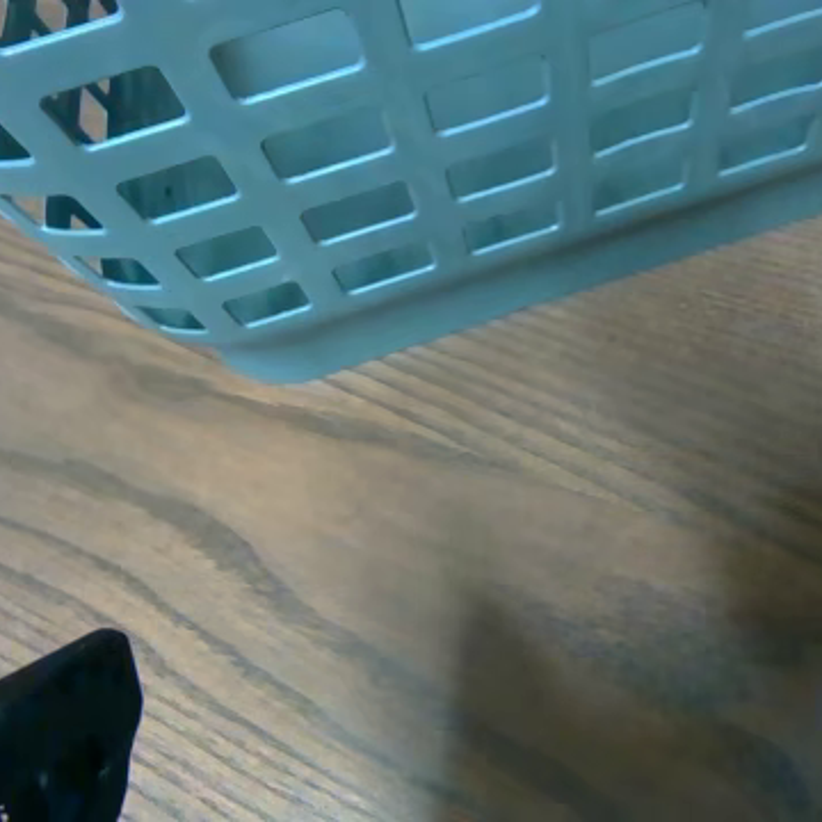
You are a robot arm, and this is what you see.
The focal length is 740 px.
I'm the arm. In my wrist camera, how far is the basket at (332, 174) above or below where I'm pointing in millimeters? In the end effector's frame, the basket at (332, 174)'s up/down displacement from the approach line is 48 millimeters up.
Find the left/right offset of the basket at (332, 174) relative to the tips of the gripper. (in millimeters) Measured sideways from the fingers, the position of the basket at (332, 174) is 34 millimeters to the left.
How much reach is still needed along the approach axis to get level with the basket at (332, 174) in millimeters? The forward offset of the basket at (332, 174) from the gripper's fingertips along the gripper's axis is 98 millimeters.
